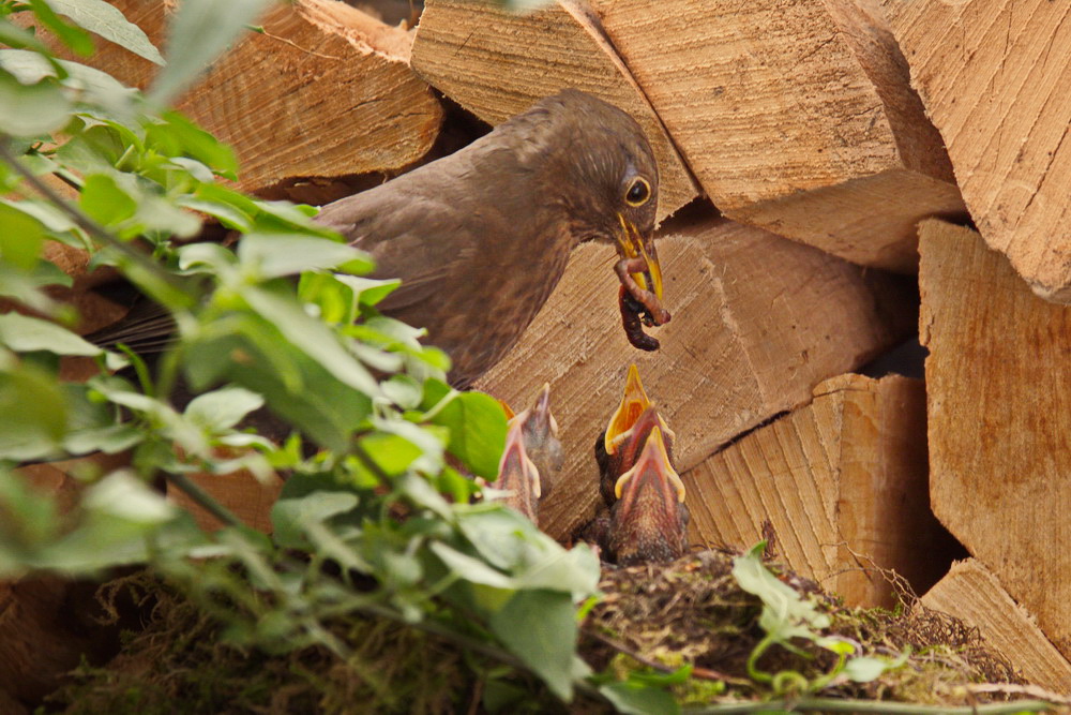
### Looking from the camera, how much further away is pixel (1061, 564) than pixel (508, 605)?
approximately 133 mm

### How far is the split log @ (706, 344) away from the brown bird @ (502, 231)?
approximately 76 mm

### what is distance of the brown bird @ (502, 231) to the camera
approximately 435 mm

